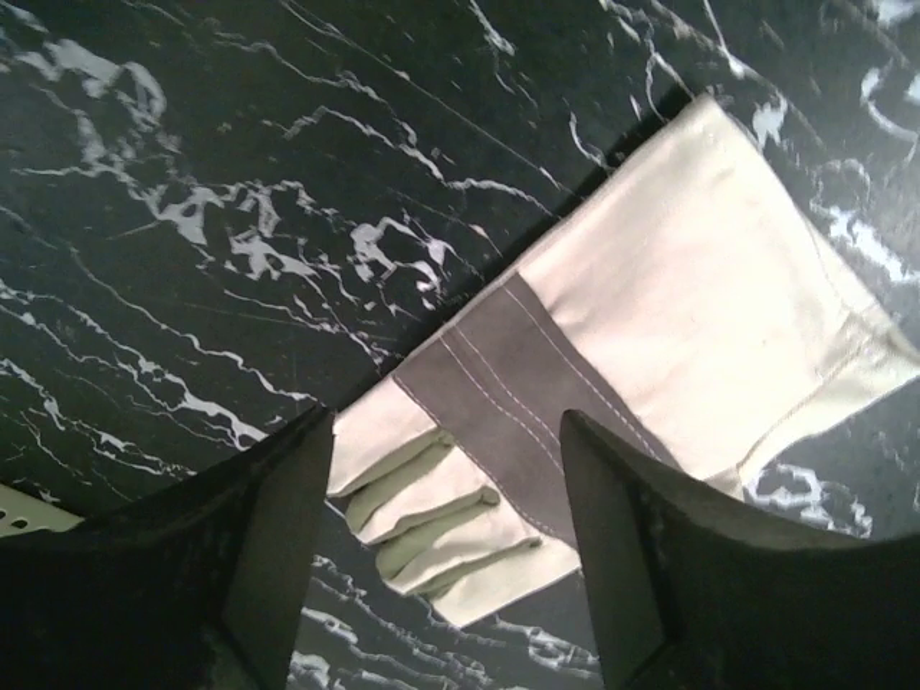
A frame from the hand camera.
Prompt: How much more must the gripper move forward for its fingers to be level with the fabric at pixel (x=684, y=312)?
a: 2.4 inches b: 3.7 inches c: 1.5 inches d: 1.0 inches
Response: a

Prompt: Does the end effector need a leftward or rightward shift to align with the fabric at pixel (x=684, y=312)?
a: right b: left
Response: a

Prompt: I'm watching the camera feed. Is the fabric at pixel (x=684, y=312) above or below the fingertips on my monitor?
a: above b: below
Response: a

